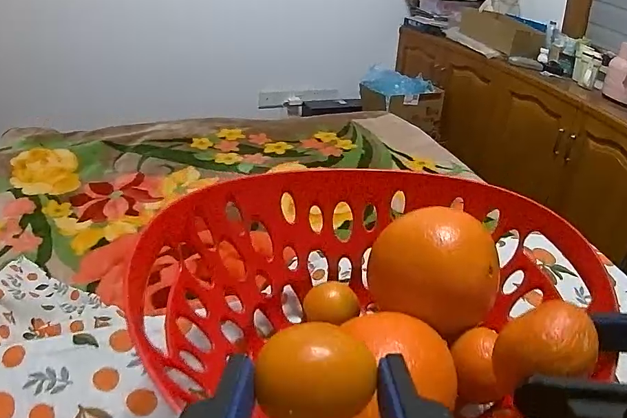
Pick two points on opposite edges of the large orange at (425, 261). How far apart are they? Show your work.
Physical size ≈ 7.7 cm
Opposite edges: (375, 240), (498, 293)
Size in pixels = sqrt((498 - 375)^2 + (293 - 240)^2) = 134 px
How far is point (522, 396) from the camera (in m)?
0.135
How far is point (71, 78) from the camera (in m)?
1.560
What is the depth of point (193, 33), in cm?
167.8
